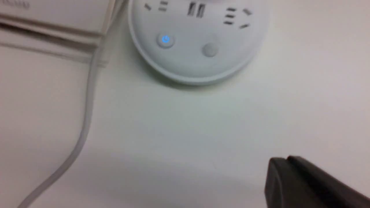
From the viewpoint of this photo, the blue-lit button at <165, 40> is 9.6 inches away.
The surface at <95, 158> has a depth from the camera of 10.7 inches.
The surface at <213, 151> is at a depth of 10.3 inches.
